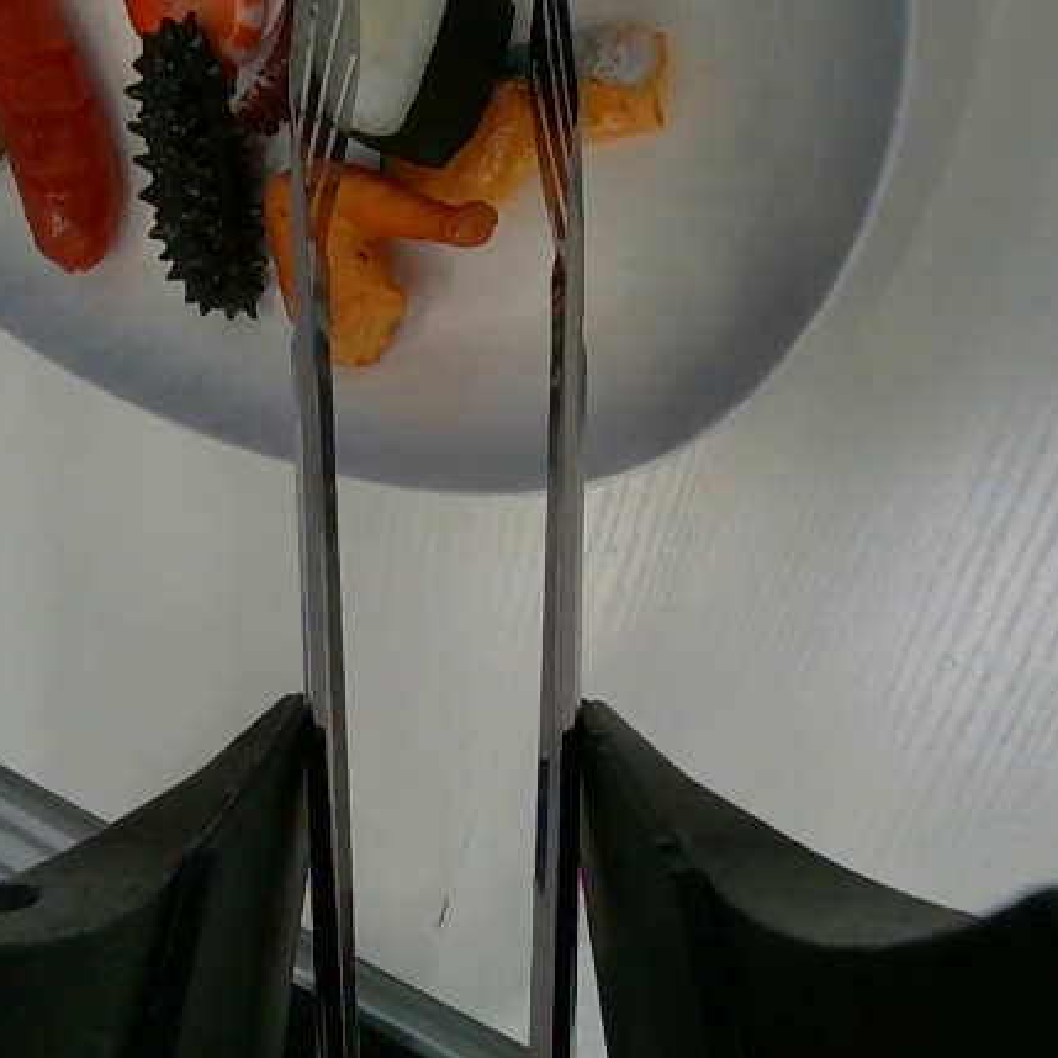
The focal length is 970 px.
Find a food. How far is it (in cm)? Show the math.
Location: (23, 50)
Edge pixels: (6, 139), (100, 102)
Size in the image = sqrt((100 - 6)^2 + (139 - 102)^2) = 101 px
Real size ≈ 2.8 cm
Distance = focal length * real size / size in the image = 970 * 2.8 / 101 = 26.9 cm
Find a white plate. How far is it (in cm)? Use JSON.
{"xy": [723, 220], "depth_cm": 21.5}
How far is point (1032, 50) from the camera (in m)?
0.191
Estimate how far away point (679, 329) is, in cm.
22.5
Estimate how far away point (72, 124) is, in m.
0.264
